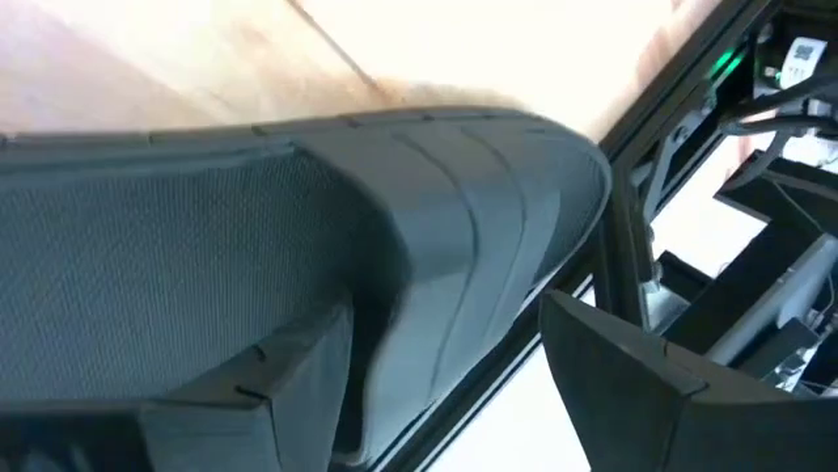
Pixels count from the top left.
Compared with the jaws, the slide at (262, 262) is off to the left.
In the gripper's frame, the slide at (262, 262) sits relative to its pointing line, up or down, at 0.003m up.
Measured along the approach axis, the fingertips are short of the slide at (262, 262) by 0.019m.
